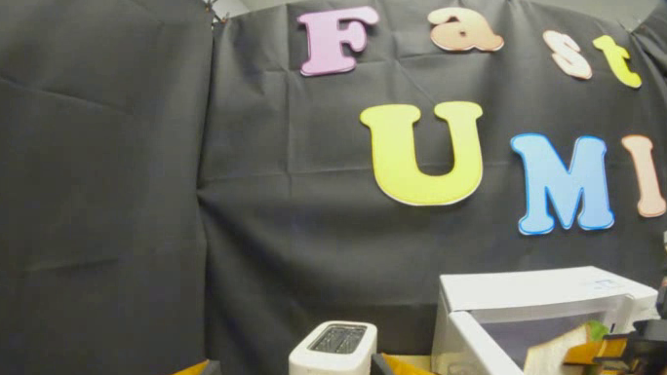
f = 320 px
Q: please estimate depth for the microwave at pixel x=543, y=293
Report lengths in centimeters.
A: 45.6 cm
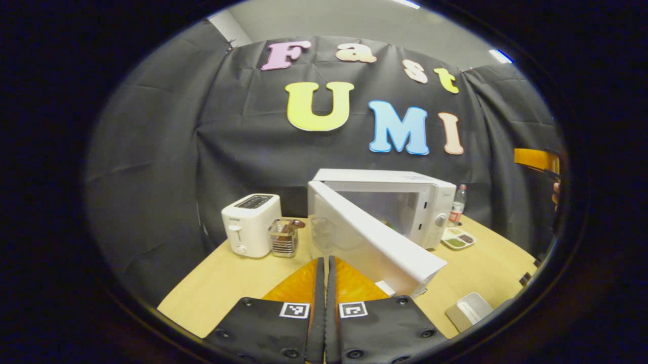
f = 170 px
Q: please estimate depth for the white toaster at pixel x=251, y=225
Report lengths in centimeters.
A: 42.4 cm
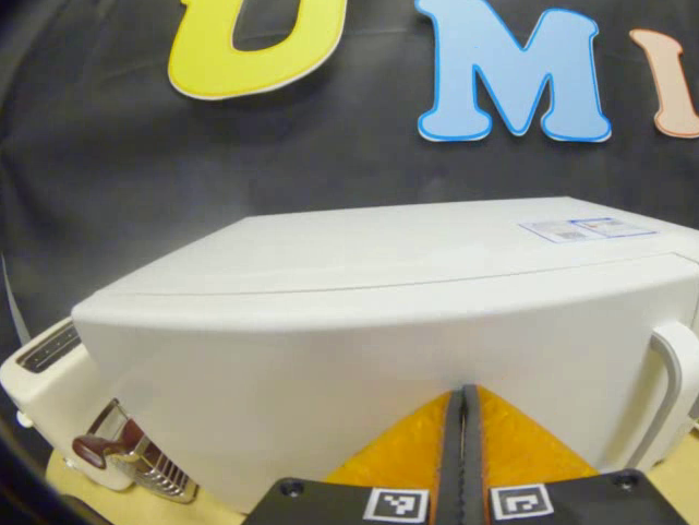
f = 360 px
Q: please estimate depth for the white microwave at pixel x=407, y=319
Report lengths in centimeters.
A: 13.1 cm
